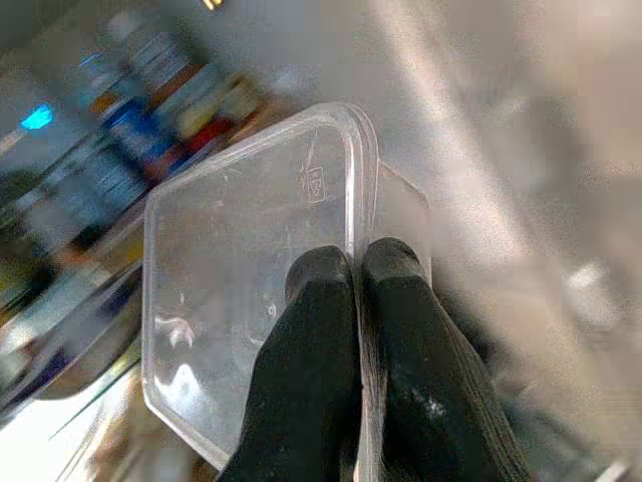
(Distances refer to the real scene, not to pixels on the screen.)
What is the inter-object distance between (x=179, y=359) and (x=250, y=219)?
0.07 m

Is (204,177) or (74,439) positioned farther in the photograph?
(74,439)

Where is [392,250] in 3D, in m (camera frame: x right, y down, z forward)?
(0.016, 0.003, 0.089)

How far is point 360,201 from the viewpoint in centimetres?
9.9

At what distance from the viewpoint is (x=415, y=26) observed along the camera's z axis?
178 millimetres

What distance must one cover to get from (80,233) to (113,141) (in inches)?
4.63

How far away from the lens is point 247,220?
0.16 meters

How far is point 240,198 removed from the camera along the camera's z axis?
0.528ft

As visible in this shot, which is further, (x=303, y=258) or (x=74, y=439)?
(x=74, y=439)

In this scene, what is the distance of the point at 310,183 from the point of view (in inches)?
5.30

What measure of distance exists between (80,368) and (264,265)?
9.69 inches

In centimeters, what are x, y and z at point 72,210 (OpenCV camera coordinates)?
(-29.8, -3.1, 48.8)

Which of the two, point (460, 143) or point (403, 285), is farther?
point (460, 143)

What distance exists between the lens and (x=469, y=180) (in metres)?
0.23

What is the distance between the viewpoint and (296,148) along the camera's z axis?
13.0 cm

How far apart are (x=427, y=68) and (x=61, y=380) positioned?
0.34 metres

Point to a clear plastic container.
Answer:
(242, 312)

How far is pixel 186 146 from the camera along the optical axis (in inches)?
19.43
